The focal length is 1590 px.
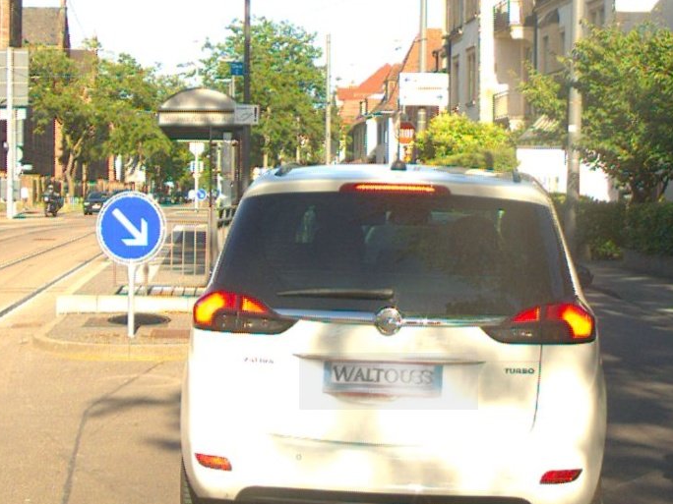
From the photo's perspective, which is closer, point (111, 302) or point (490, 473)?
point (490, 473)

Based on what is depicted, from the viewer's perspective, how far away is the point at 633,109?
31.0 meters

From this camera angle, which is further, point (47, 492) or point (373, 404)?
point (47, 492)

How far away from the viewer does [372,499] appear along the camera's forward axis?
624cm

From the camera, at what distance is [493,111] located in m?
67.0

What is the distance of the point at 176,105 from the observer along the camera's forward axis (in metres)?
31.3

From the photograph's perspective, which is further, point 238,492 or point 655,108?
point 655,108

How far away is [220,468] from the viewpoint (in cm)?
635

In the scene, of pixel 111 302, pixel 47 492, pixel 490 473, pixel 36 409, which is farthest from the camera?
pixel 111 302

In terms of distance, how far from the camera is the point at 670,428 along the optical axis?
11036 millimetres

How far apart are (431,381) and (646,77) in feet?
84.3

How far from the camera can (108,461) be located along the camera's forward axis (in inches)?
357

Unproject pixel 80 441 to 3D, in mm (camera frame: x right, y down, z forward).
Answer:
(-1557, 1096, 9673)

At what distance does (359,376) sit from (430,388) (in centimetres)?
28

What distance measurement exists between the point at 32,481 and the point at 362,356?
2.83m

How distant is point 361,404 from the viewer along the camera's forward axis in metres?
6.27

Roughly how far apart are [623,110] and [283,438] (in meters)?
28.4

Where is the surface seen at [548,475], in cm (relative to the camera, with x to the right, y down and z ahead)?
(82, 82, 615)

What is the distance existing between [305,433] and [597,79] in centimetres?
2922

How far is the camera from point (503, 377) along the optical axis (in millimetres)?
6252

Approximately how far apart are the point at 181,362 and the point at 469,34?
56393 mm

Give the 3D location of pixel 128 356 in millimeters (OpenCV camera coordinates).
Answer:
(-1901, 903, 14528)

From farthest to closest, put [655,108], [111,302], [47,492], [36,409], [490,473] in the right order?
[655,108], [111,302], [36,409], [47,492], [490,473]
